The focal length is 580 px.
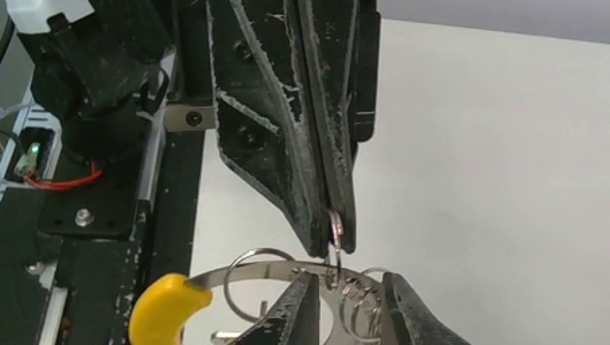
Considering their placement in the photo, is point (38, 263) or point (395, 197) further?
point (395, 197)

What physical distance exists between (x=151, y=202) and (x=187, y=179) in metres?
0.042

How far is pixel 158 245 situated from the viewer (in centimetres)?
49.5

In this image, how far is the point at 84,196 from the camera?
502 mm

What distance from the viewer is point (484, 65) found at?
27.21 inches

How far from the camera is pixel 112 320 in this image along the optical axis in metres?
0.440

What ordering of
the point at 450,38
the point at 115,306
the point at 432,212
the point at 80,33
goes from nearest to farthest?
the point at 80,33, the point at 115,306, the point at 432,212, the point at 450,38

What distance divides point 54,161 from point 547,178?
472 millimetres

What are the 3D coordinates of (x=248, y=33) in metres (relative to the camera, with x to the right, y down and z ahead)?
(-0.016, -0.040, 0.173)

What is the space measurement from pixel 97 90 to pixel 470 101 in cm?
39.6

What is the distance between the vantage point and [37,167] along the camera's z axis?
519 mm

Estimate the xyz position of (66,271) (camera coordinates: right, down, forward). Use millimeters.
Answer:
(-183, 77, 460)

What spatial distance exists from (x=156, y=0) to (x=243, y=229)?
23.8 cm

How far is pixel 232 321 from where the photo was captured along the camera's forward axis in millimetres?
444

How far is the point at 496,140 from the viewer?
609mm

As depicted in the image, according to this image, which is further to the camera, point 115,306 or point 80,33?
point 115,306

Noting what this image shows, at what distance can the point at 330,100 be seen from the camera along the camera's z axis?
0.166m
